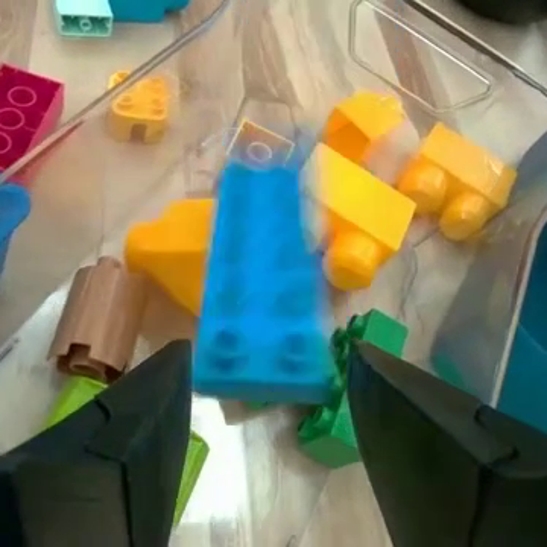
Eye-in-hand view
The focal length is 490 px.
Estimate the straight-line distance from the gripper tips to the blue brick at (x=263, y=363). (Unit: meters)
0.012 m
